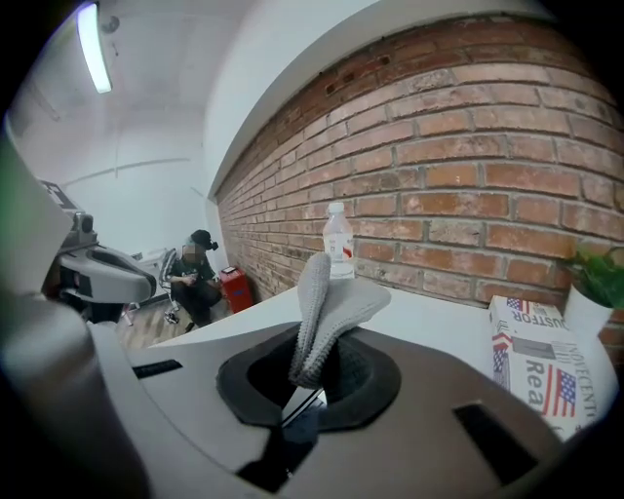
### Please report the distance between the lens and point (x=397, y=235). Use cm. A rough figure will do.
About 33 centimeters.

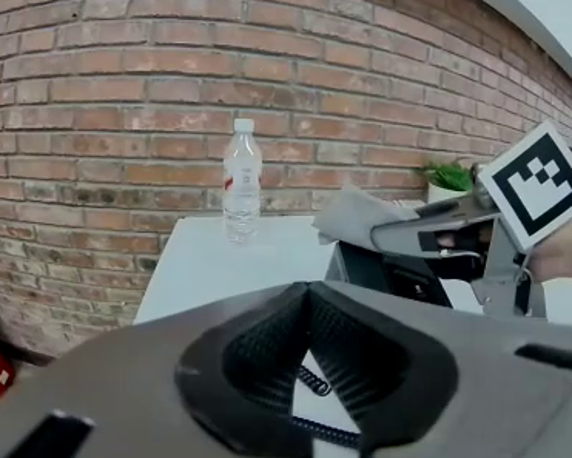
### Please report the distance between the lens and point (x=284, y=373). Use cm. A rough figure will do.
About 9 centimeters.

